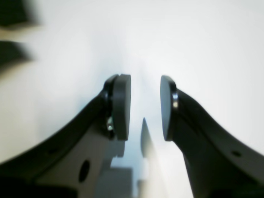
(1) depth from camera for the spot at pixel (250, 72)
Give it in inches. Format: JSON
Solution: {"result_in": 8.4}
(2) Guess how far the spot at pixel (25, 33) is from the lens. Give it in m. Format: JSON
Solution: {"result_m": 0.216}
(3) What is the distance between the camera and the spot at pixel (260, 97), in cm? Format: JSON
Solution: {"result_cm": 20.8}
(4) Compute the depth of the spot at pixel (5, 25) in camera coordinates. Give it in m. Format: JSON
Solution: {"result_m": 0.215}
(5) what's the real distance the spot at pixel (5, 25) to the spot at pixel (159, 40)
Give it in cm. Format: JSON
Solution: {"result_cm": 21.3}
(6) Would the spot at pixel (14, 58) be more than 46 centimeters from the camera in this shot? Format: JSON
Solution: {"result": false}
